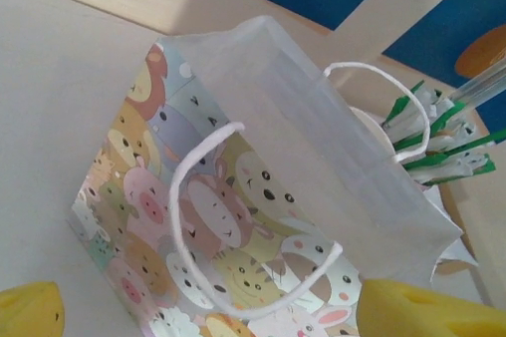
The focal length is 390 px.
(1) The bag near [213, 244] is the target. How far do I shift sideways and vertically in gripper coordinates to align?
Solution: You'd move 0.4 cm right and 9.6 cm down.
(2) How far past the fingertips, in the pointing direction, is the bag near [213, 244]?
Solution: I'd say 14.0 cm.
